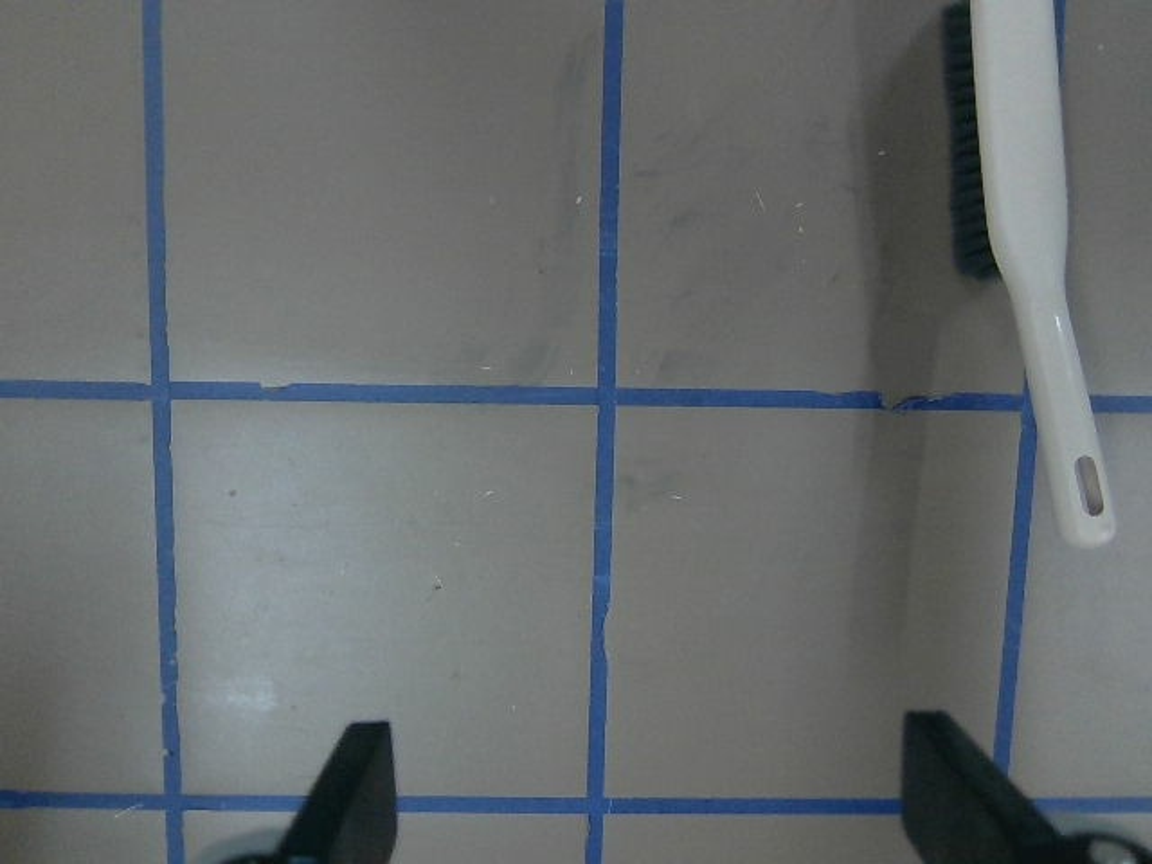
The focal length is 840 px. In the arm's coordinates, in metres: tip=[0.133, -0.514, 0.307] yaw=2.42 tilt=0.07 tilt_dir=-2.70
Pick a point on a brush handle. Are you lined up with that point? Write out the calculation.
Brush handle: at (1070, 441)
Where the gripper would land: (591, 515)
Error right in the image ≈ 0.222 m
Error up in the image ≈ 0.040 m
Image right, in the arm's axes = (cos(yaw), sin(yaw)) = (cos(2.42), sin(2.42)) = (-0.751, 0.661)
Image up, in the arm's axes = (-sin(yaw), cos(yaw)) = (-0.661, -0.751)
Move = error right · image right + error up · image up = 0.222 · (-0.751, 0.661) + 0.040 · (-0.661, -0.751) = (-0.193, 0.117) m
Goal = tip + move = (0.133, -0.514) + (-0.193, 0.117) = (-0.060, -0.397) m
Length of the move = √((-0.193)² + 0.117²) = 0.226 m
Lined up (within 0.02 m)? 0.226 ≥ 0.02, so no
